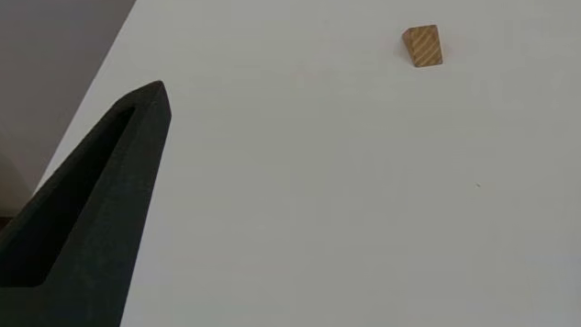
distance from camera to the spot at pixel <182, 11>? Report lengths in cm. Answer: 58.6
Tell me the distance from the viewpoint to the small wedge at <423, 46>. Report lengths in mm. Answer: 493
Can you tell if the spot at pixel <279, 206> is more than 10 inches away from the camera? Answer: Yes
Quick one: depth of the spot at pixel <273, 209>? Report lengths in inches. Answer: 16.0
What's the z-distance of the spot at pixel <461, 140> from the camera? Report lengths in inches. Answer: 17.0
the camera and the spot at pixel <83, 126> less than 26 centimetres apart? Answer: No
